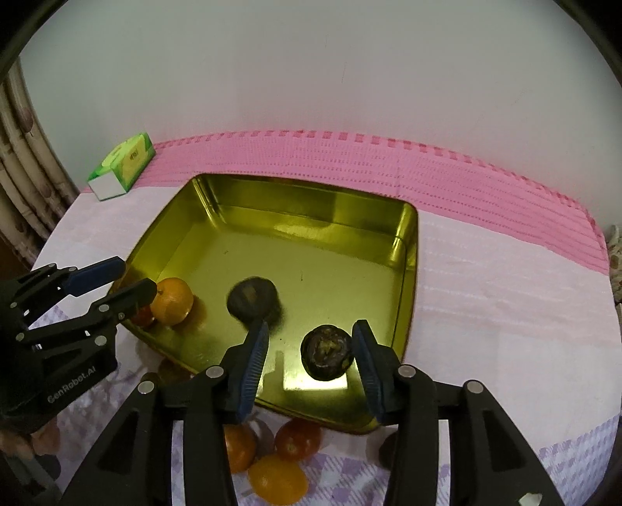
The point at 478,412 closer than the point at 252,227?
Answer:
Yes
Please tell me the depth of the orange mandarin at 172,296 as seen from the camera.
Answer:
~0.173 m
depth from camera for the red tomato at 142,316
Answer:
~0.174 m
Work out how far the gold tin at 311,218 is from the camera's viewpoint.
Answer:
~0.245 m
Is the point at 197,206 less than 0.5 m away from where the picture was taken?
Answer:
Yes
If I drew a straight line from the red tomato at 142,316 to the orange mandarin at 172,296, how long would it be?
Answer:
~0.043 m
